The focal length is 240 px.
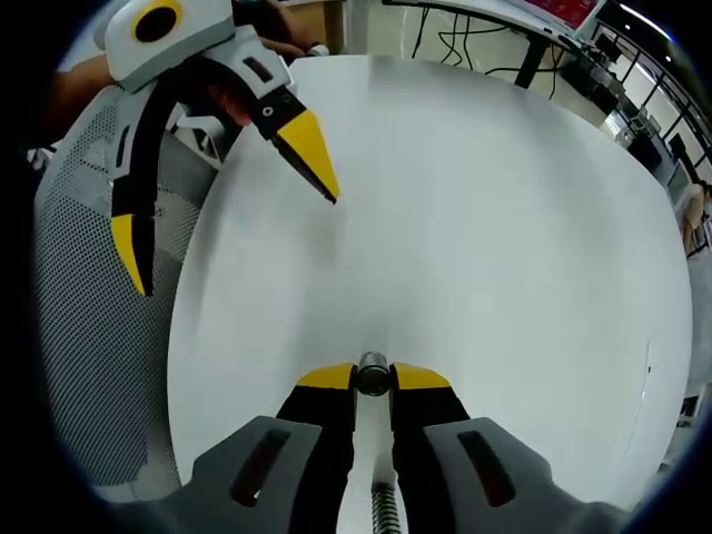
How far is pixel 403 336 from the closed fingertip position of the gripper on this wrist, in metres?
0.031

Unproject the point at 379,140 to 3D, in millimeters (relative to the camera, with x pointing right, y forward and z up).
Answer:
(14, 200, 115)

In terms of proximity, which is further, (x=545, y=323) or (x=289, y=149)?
(x=545, y=323)

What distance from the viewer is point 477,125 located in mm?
214

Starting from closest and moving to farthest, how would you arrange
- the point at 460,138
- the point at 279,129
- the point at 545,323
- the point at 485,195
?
the point at 279,129
the point at 545,323
the point at 485,195
the point at 460,138

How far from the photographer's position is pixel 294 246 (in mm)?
165

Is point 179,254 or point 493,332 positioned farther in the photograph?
point 179,254

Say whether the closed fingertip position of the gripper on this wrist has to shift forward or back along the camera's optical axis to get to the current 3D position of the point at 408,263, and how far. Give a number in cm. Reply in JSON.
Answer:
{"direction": "forward", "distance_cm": 3.5}

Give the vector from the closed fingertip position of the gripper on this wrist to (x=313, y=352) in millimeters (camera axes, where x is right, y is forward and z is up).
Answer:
(-37, 15, 5)

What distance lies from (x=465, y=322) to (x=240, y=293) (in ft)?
0.521

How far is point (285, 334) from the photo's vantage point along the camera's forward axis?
14.4cm

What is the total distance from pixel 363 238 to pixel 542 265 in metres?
0.152

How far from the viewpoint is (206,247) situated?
166mm

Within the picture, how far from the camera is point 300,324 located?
147 millimetres

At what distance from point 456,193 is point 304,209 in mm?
124

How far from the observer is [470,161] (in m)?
0.192

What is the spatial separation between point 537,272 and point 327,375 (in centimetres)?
17.5

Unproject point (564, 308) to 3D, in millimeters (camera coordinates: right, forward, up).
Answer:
(170, 146, -39)

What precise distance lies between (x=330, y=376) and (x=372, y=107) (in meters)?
0.256

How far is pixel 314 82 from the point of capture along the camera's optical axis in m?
0.245

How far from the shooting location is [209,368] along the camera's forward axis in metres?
0.134

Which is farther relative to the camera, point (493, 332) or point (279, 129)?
point (493, 332)

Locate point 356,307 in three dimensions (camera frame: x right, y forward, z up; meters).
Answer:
(-0.006, 0.150, -0.028)

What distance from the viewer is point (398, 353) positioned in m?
0.140

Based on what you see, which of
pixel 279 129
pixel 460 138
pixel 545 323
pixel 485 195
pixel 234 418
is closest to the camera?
pixel 279 129

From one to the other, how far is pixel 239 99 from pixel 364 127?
13.6cm

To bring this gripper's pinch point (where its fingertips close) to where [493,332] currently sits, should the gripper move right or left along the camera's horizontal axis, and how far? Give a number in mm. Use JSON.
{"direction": "right", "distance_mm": 85}
